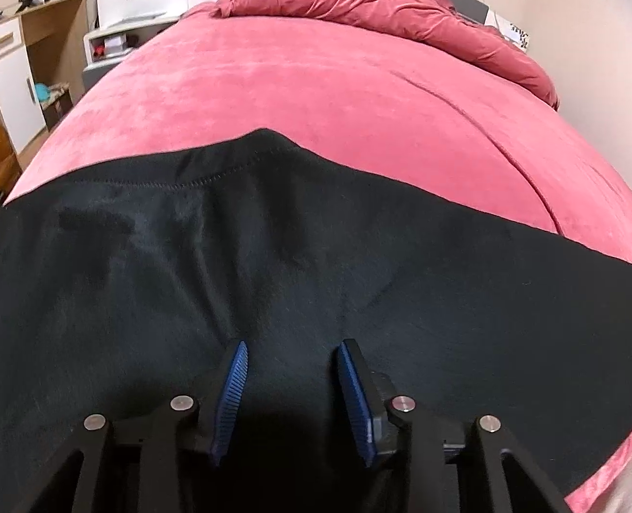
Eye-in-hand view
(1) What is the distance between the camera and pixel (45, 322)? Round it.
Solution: 9 centimeters
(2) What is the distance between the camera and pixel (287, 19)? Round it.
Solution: 72 centimeters
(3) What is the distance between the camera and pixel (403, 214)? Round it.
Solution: 17 centimeters
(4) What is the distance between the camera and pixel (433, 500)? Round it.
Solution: 4 centimeters
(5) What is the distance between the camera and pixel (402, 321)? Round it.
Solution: 13 centimeters
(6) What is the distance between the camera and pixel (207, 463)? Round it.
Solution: 6 centimeters
